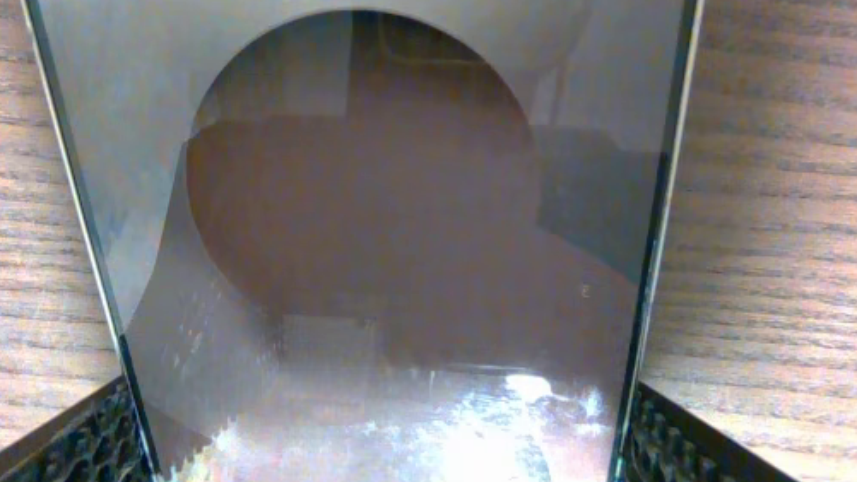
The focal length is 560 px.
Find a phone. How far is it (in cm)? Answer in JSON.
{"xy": [366, 88], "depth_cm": 6.9}
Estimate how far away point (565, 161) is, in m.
0.072
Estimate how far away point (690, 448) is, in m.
0.069
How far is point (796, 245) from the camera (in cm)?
8.3
